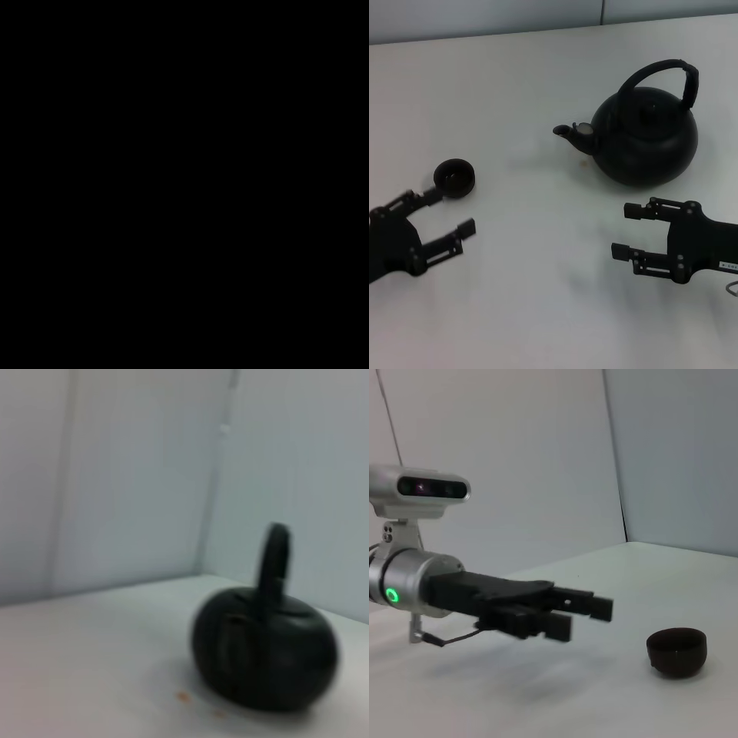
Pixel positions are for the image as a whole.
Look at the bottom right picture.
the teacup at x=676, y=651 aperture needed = 2 in
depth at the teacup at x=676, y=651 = 16 in
